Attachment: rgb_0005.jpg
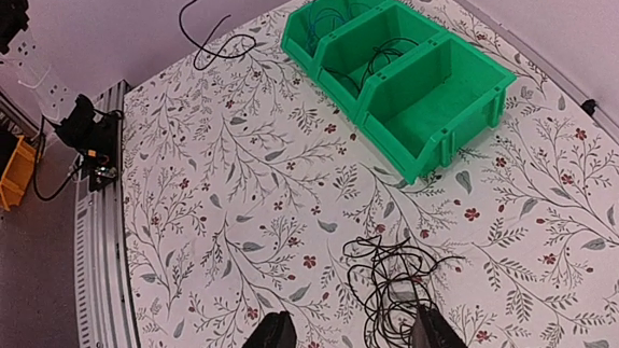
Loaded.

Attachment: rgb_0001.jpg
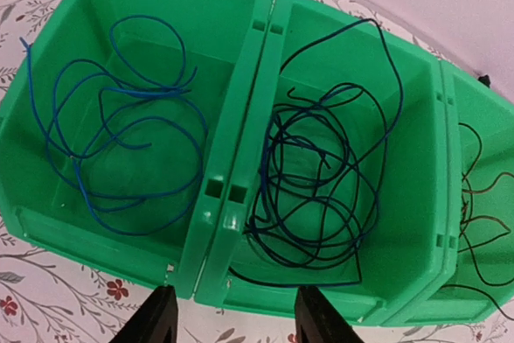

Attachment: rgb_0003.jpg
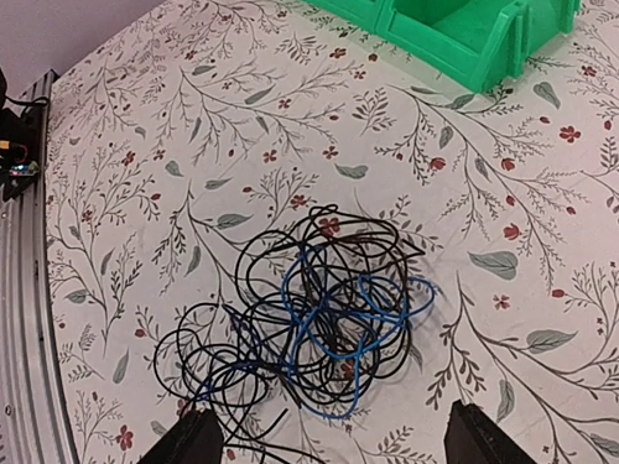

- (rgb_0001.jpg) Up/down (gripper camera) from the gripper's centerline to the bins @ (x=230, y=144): up
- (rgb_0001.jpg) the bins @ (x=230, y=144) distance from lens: 0.13 m
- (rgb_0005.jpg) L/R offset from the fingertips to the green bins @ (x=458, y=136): right 0.13 m
